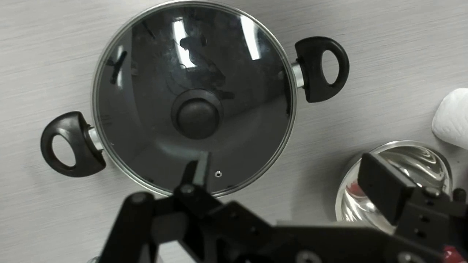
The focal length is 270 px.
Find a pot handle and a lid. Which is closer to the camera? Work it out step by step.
Pot handle: pixel (68, 126), depth ≈ 31.4 cm
Lid: pixel (194, 95), depth ≈ 27.8 cm
Depths: 27.8 < 31.4
Closer to the camera: lid
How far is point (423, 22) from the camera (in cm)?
43.4
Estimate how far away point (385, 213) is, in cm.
13.4
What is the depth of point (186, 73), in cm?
31.5
